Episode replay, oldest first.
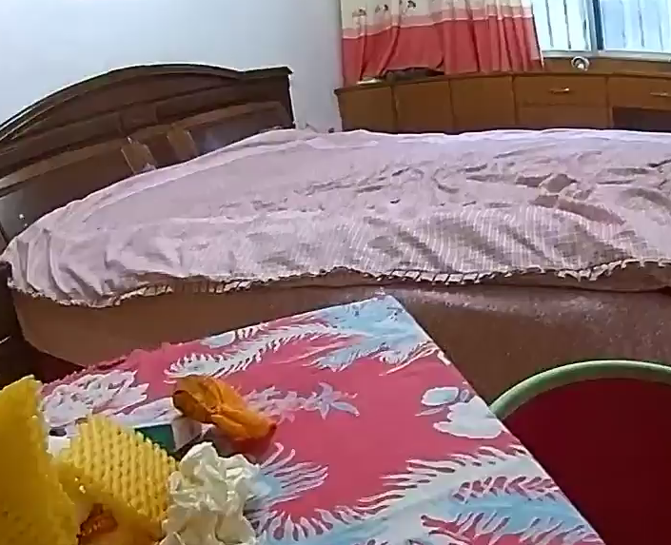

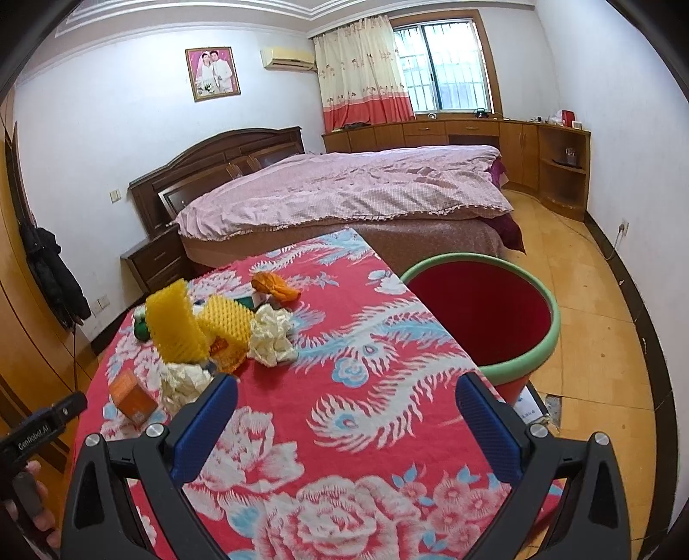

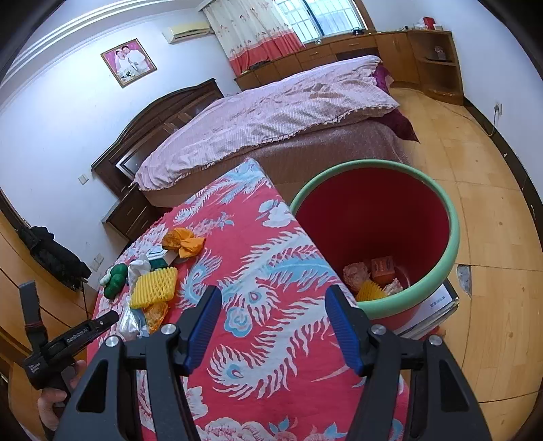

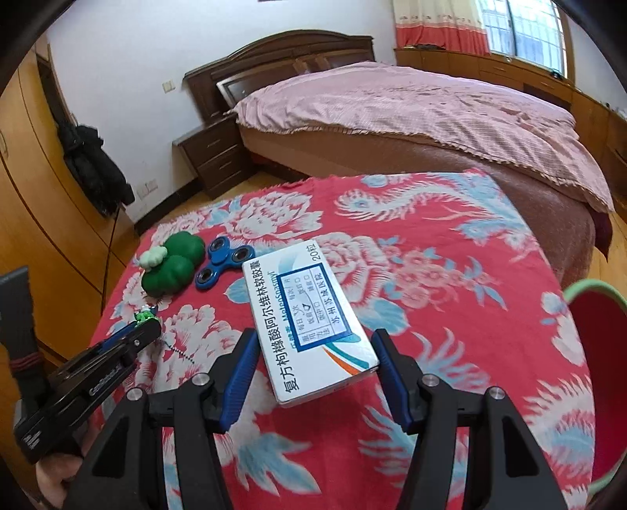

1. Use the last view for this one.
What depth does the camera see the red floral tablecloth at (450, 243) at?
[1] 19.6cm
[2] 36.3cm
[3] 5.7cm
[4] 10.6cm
1
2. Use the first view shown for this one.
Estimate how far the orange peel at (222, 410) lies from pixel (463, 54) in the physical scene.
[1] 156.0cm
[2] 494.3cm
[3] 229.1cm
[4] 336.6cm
4
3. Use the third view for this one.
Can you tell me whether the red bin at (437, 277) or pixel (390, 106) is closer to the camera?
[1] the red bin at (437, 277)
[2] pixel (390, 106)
1
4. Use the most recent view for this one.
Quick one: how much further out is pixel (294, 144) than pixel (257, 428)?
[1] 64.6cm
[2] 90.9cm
2
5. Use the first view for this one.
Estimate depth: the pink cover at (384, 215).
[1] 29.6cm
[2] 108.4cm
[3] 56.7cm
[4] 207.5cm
2
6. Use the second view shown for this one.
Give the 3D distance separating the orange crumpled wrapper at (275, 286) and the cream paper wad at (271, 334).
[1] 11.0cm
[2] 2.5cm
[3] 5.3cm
1
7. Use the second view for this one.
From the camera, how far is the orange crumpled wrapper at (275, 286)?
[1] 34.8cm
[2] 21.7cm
1
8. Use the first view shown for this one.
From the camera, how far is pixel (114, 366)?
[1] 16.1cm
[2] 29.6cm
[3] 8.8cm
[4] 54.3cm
4
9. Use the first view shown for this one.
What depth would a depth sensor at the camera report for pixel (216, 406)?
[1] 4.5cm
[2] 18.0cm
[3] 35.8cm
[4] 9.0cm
3
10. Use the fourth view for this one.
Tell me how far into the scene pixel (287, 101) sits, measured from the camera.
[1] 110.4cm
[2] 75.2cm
1
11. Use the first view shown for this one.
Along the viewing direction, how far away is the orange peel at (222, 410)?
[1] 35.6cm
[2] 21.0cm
1
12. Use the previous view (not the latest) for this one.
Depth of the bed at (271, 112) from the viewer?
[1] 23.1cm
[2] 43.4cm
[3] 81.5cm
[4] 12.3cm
3
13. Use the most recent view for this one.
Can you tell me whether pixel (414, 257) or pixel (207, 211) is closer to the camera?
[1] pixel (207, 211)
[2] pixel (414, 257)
2
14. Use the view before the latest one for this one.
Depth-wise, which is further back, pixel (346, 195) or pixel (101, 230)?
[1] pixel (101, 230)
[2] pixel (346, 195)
1
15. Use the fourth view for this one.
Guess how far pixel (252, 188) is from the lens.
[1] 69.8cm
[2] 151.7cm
2
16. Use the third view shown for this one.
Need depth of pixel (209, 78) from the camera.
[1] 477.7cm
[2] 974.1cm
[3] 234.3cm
3
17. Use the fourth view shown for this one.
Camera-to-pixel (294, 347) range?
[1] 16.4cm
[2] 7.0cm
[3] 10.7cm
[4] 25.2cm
3
